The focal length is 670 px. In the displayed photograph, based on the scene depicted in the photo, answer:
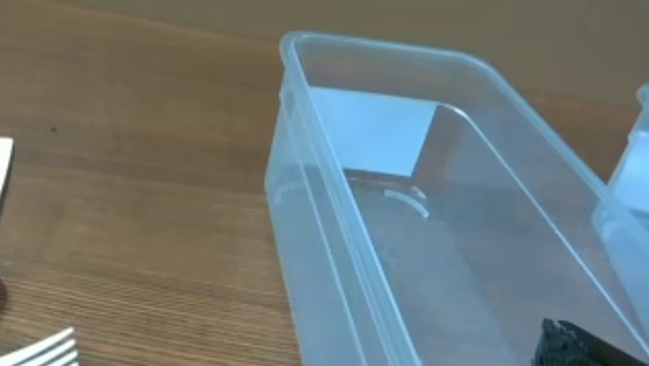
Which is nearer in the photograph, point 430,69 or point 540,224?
point 540,224

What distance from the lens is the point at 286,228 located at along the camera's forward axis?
363 mm

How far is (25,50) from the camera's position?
0.492 meters

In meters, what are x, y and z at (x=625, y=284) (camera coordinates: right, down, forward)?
(0.132, 0.044, 0.331)

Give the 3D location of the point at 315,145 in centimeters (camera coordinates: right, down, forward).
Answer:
(-0.5, -1.7, 29.7)

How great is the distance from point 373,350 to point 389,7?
0.438 meters

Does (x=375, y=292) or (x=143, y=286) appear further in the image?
(x=143, y=286)

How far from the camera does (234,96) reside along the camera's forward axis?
1.694 ft

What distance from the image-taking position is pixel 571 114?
64.1cm

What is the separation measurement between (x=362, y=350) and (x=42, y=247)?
0.610 ft

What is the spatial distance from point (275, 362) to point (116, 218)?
122 millimetres

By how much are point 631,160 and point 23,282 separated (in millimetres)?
378

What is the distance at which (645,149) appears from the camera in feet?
1.501

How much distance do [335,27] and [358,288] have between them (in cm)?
41.8

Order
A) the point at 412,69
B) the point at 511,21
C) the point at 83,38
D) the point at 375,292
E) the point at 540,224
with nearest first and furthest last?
1. the point at 375,292
2. the point at 540,224
3. the point at 412,69
4. the point at 83,38
5. the point at 511,21

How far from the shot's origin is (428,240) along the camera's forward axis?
1.404 feet

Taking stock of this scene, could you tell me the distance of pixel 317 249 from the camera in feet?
0.968

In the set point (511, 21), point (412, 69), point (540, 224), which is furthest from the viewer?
point (511, 21)

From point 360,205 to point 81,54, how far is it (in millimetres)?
253

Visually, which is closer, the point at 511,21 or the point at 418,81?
the point at 418,81

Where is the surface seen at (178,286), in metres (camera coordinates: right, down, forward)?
(-0.074, 0.052, 0.339)

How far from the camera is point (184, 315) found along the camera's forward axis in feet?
1.066

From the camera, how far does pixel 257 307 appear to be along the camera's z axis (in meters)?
0.344
